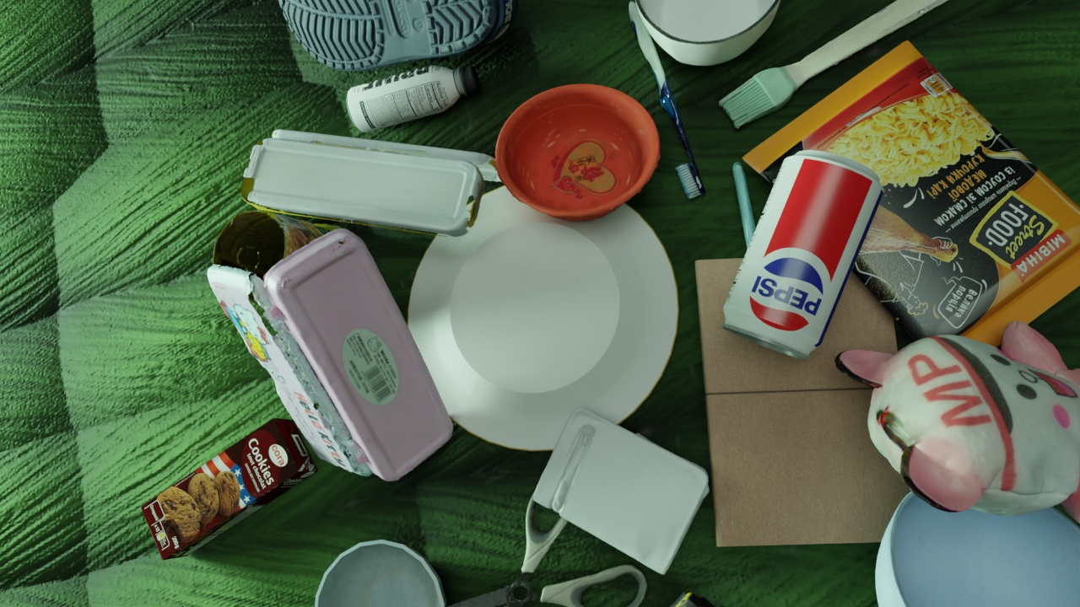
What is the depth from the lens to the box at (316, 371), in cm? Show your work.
Opposite edges: (284, 258), (399, 479)
Real span across the view ≈ 19.2 cm
Span in the image = √((399 − 284)² + (479 − 258)²) = 249 px
Focal length ≈ 770 px
Distance = focal length × real span / span in the image = 770 × 19.2 / 249 = 59.4 cm
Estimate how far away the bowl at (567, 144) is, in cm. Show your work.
Opposite edges: (494, 151), (660, 151)
Real span across the view ≈ 13.5 cm
Span in the image = 660 − 494 = 166 px
Distance = focal length × real span / span in the image = 770 × 13.5 / 166 = 62.6 cm
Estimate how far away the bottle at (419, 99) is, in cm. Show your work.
Opposite edges: (348, 113), (477, 77)
Real span across the view ≈ 11.9 cm
Span in the image = √((477 − 348)² + (113 − 77)²) = 134 px
Distance = focal length × real span / span in the image = 770 × 11.9 / 134 = 68.4 cm
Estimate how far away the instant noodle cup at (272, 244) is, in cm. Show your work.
Opposite edges: (212, 263), (334, 227)
Real span across the view ≈ 10.5 cm
Span in the image = √((334 − 212)² + (263 − 227)²) = 127 px
Distance = focal length × real span / span in the image = 770 × 10.5 / 127 = 63.7 cm
